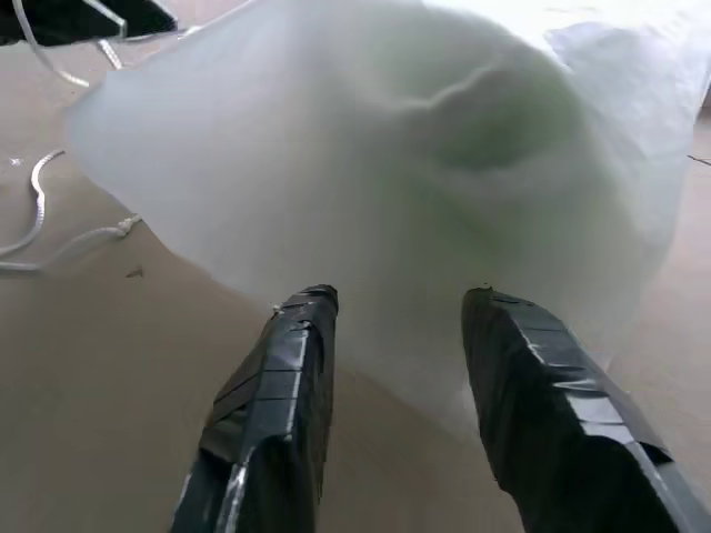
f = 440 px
Of the spot at pixel <518, 489> and the spot at pixel <30, 285>, the shallower in depth is the spot at pixel <518, 489>.
A straight line from the spot at pixel <497, 469> to the spot at pixel <309, 337> would be 0.039 meters long.
The spot at pixel <23, 182> and the spot at pixel <501, 435> sit about 0.296 meters from each other.
Of the spot at pixel <23, 182> and the spot at pixel <501, 435>, the one sitting further away is the spot at pixel <23, 182>.
The depth of the spot at pixel <309, 337> is 0.071 meters.
In this image, the depth of the spot at pixel <39, 201> is roughly 0.241 meters.
